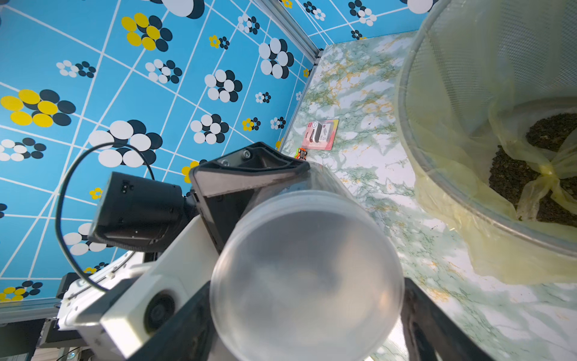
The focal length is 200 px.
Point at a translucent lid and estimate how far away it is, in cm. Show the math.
Pixel: (335, 288)
Edges: (212, 275), (402, 275)
Apparent span = 402 - 212 = 190 px
True span ~ 7.7 cm
Distance = focal length * true span / apparent span = 200 * 7.7 / 190 = 8.1 cm
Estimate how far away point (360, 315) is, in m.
0.09
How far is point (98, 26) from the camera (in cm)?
47.5
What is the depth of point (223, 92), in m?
0.69
